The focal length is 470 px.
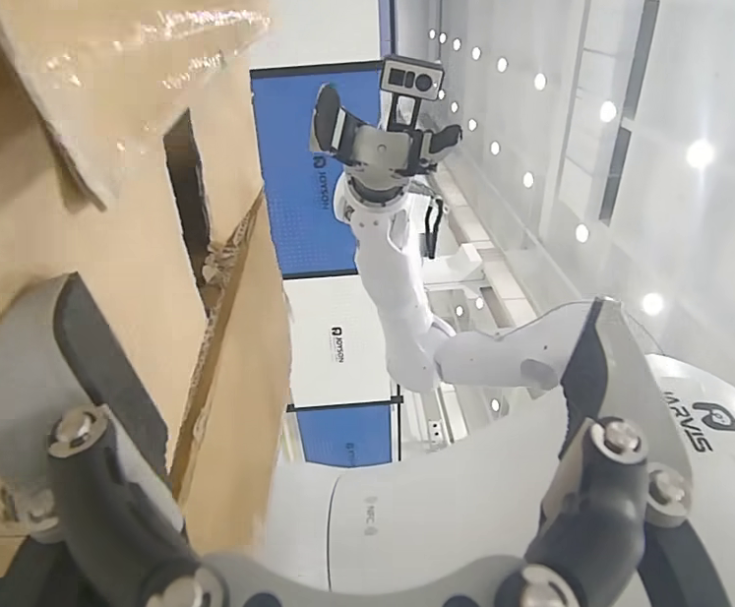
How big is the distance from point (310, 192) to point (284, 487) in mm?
2960

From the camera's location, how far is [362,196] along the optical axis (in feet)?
1.772

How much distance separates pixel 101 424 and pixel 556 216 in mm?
6926

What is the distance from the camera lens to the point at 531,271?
22.385 ft

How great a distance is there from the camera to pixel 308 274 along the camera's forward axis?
363.0 cm

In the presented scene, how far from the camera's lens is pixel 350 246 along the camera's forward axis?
3495 mm

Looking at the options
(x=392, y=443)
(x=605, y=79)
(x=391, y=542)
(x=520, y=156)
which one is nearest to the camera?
(x=391, y=542)

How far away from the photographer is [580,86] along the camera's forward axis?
557.8 centimetres

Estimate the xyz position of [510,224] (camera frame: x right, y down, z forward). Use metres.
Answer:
(2.147, -1.184, 7.049)

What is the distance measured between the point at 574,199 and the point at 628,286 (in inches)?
53.53

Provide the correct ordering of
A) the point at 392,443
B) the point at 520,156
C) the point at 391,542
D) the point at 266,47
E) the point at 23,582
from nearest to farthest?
the point at 23,582 → the point at 391,542 → the point at 266,47 → the point at 392,443 → the point at 520,156

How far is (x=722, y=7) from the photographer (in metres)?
3.919

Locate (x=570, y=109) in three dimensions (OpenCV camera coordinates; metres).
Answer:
(2.551, -2.435, 5.778)

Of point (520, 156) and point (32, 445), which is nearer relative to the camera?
point (32, 445)

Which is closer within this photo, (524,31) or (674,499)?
(674,499)

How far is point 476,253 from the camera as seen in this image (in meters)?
6.788

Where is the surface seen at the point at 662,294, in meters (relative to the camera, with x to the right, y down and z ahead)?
(3.189, -0.094, 5.020)

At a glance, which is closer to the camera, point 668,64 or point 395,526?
point 395,526

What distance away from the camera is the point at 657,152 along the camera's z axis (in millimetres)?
4802

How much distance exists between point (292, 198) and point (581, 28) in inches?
175.88

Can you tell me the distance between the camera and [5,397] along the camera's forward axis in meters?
0.080

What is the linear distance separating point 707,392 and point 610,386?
0.389 meters

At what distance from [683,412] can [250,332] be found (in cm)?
34.2
